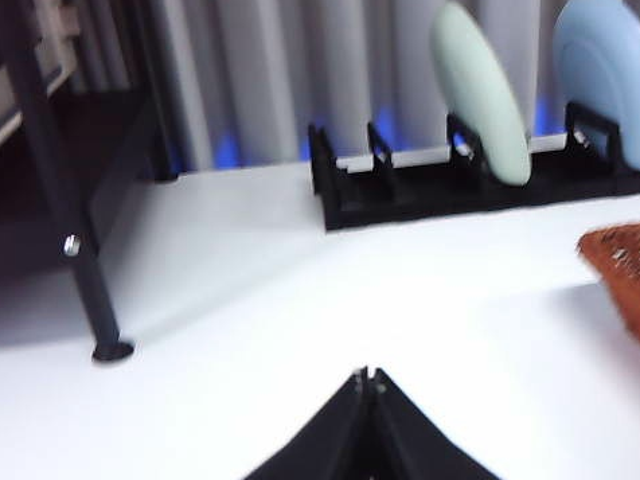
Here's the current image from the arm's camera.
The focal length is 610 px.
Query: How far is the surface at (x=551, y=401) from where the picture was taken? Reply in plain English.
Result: 36.3 cm.
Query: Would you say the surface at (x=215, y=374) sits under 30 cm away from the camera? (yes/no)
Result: No.
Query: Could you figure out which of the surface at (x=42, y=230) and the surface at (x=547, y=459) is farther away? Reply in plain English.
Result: The surface at (x=42, y=230) sits farther back.
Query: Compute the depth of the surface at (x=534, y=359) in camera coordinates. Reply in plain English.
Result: Maybe 40.1 cm.
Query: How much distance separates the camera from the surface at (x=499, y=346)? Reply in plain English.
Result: Maybe 41.6 cm.
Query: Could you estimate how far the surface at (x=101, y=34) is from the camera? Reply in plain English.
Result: That's 73.8 cm.
